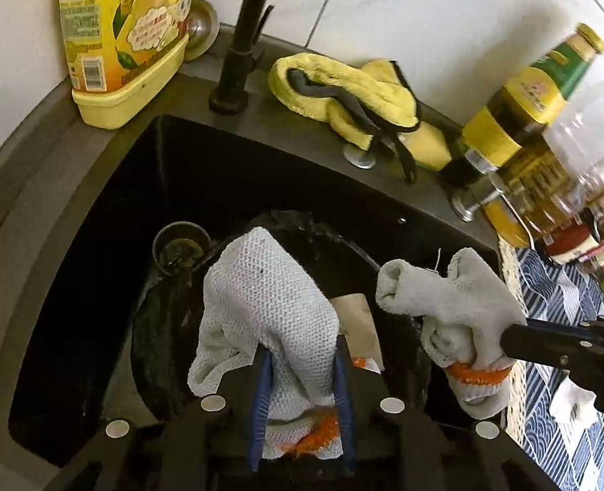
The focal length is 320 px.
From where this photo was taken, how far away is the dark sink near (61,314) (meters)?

0.181

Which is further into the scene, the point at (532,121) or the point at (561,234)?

point at (561,234)

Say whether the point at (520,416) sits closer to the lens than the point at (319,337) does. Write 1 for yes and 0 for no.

0

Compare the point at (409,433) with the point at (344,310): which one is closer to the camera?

point at (409,433)

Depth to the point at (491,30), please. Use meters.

0.239

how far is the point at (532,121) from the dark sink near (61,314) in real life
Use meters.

0.459

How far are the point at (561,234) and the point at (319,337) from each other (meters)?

0.424

